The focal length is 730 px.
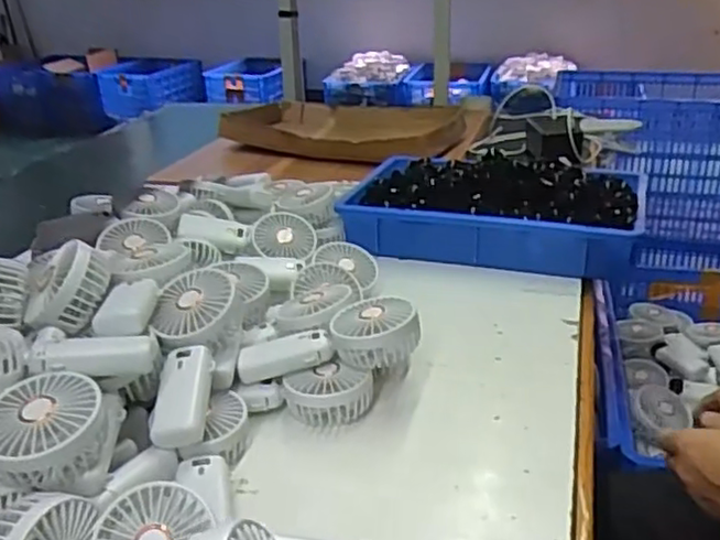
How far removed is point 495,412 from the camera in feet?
2.376

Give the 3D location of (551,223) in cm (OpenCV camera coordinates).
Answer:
(25.3, -6.2, 97.1)

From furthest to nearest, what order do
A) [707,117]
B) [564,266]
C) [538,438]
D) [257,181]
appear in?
[707,117] > [257,181] > [564,266] > [538,438]

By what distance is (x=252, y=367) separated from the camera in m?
0.727

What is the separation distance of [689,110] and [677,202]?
236 millimetres

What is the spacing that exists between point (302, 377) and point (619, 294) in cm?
85.4

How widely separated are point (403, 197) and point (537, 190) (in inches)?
7.50

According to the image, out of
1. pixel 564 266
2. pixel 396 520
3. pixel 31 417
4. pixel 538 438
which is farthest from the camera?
pixel 564 266

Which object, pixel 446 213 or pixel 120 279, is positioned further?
pixel 446 213

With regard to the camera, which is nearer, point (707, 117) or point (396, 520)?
point (396, 520)

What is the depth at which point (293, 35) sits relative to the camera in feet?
6.379

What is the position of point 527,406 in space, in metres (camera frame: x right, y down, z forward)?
(0.167, 0.136, 0.731)

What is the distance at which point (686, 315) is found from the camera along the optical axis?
4.618 ft

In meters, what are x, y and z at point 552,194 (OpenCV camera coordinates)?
(0.271, -0.106, 1.035)

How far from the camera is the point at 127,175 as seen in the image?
2.319 metres

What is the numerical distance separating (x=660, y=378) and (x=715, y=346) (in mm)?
130

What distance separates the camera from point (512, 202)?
1041 mm

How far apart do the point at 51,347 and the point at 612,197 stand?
75.6cm

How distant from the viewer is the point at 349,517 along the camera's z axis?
0.605 m

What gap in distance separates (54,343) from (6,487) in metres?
0.120

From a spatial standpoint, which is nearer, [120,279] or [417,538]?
[417,538]

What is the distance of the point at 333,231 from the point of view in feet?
3.523

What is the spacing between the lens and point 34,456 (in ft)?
1.681
